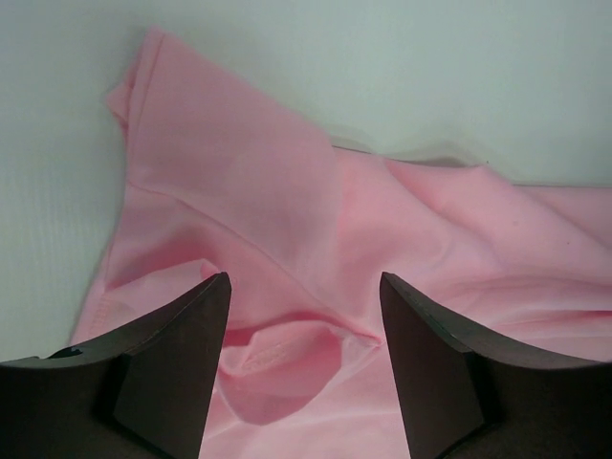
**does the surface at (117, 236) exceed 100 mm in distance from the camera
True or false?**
True

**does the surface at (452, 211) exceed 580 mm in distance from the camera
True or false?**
False

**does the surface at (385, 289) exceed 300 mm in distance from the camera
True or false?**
False

